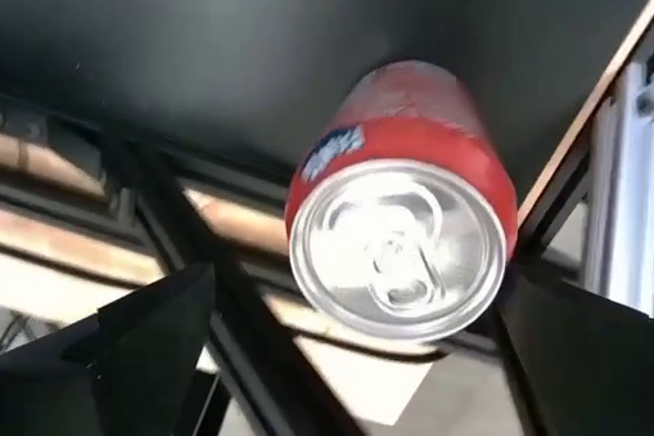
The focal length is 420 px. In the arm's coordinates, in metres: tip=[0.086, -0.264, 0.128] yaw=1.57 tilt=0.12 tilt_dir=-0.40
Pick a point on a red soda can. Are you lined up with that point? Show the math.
Red soda can: pixel (400, 237)
Where the gripper would land: (354, 280)
Offset right in the picture: about 0.010 m
Offset up in the picture: about 0.017 m
Picture right, in the arm's axes = (cos(yaw), sin(yaw)) = (cos(1.57), sin(1.57)) = (0.001, 1.000)
Picture up, in the arm's axes = (-sin(yaw), cos(yaw)) = (-1.000, 0.001)
Move = offset right * picture right + offset up * picture up = 0.010 * (0.001, 1.000) + 0.017 * (-1.000, 0.001) = (-0.017, 0.010) m
Goal = tip + move = (0.086, -0.264) + (-0.017, 0.010) = (0.069, -0.254) m
Length of the move = sqrt((-0.017)^2 + 0.010^2) = 0.01972 m
Lined up (within 0.02 m)? 0.01972 < 0.02, so yes
